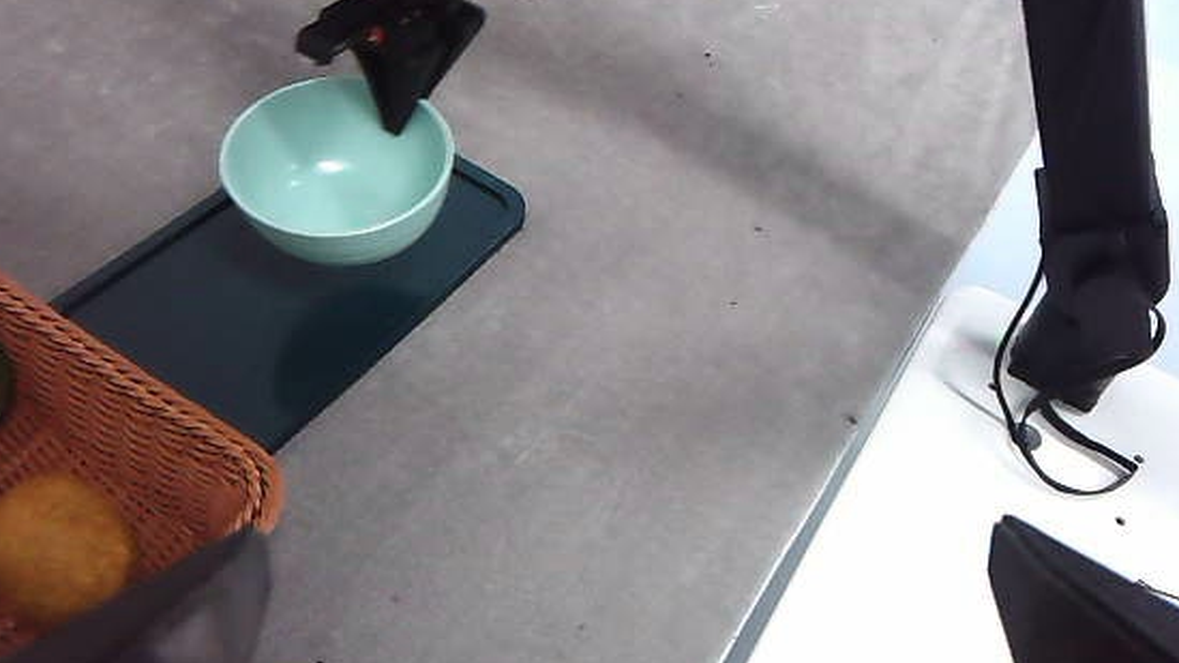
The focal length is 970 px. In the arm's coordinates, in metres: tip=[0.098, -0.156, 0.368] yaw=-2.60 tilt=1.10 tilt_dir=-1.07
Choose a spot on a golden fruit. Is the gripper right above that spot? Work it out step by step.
Golden fruit: pixel (50, 543)
Where the gripper would land: below the picture
Offset right in the picture ≈ -0.228 m
Offset up in the picture ≈ 0.150 m
Picture right, in the arm's axes = (cos(yaw), sin(yaw)) = (cos(-2.60), sin(-2.60)) = (-0.857, -0.516)
Picture up, in the arm's axes = (-sin(yaw), cos(yaw)) = (0.516, -0.857)
Move = offset right × picture right + offset up × picture up = -0.228 × (-0.857, -0.516) + 0.150 × (0.516, -0.857) = (0.273, -0.011) m
Goal = tip + move = (0.098, -0.156) + (0.273, -0.011) = (0.371, -0.167) m
Distance to move = √(0.273² + (-0.011)²) = 0.273 m
Lined up (within 0.02 m)? 0.273 ≥ 0.02, so no
